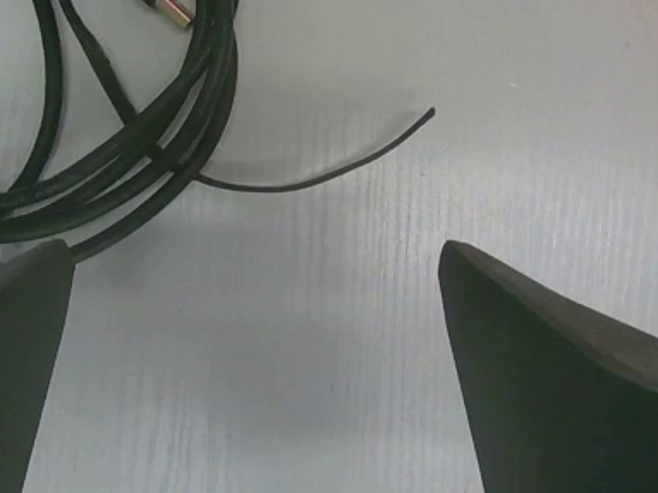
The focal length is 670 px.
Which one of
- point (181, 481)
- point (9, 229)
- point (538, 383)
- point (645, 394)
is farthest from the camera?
point (181, 481)

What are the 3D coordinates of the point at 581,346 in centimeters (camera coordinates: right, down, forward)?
(3.3, 1.3, 9.5)

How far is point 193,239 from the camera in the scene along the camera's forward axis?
0.215 metres

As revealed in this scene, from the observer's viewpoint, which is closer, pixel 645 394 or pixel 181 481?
pixel 645 394

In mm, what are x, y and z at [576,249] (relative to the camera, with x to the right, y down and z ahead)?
(81, 1, 231)

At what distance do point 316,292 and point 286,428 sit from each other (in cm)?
4.5

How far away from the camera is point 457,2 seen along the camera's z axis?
221 millimetres

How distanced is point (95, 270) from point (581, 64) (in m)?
0.174

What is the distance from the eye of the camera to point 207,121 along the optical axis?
20.4cm

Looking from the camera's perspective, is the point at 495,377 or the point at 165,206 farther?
the point at 165,206

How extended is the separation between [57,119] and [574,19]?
17.3 cm

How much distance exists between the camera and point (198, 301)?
0.711ft

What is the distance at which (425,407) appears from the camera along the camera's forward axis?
0.229 m

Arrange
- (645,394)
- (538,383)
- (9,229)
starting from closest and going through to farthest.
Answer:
1. (645,394)
2. (538,383)
3. (9,229)

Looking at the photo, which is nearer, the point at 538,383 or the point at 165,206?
the point at 538,383

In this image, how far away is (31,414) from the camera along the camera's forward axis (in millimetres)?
126

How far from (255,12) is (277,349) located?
0.110 m

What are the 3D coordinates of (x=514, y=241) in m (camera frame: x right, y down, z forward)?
(0.060, -0.002, 0.228)

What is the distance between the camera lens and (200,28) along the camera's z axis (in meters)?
0.201

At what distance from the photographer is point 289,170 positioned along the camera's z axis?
217mm

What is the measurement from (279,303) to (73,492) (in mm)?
91

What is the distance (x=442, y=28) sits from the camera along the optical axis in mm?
221

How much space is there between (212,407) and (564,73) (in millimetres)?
160
